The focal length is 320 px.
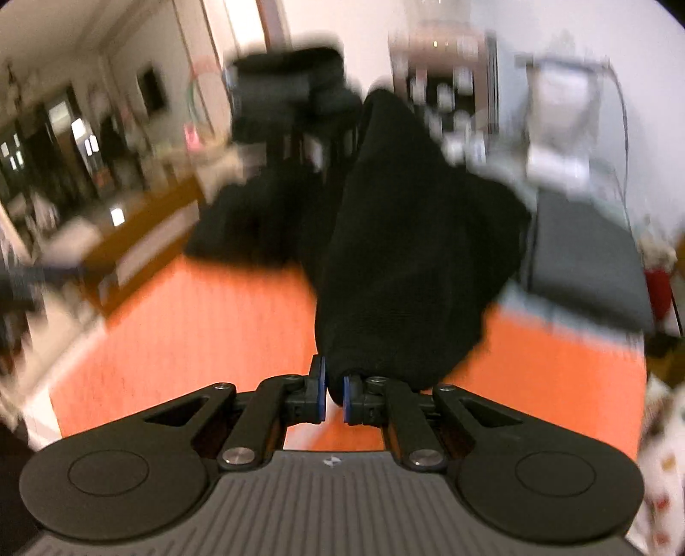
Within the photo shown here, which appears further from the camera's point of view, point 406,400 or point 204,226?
point 204,226

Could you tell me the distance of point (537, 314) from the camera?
0.362 metres

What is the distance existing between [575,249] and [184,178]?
819 mm

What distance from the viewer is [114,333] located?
1.602 feet

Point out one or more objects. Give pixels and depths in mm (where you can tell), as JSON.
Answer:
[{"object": "orange cloth", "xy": [193, 334], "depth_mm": 455}, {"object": "black garment", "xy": [411, 257]}]

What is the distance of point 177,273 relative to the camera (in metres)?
0.587

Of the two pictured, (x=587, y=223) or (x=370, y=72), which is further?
(x=370, y=72)

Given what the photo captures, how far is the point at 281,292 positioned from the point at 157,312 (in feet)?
0.794

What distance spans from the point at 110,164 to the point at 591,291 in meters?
5.322

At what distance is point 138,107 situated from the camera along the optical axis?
3.124 m

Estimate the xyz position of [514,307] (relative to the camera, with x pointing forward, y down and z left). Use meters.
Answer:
(0.380, 0.027, -0.241)

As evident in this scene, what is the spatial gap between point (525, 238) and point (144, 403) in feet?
1.980

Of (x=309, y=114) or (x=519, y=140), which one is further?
(x=519, y=140)

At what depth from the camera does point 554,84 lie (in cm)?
40.0

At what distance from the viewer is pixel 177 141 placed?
326.9cm

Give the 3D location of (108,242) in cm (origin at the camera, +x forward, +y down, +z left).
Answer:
(58.2, -10.2, 51.0)

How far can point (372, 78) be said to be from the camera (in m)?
0.961

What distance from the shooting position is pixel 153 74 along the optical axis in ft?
8.720
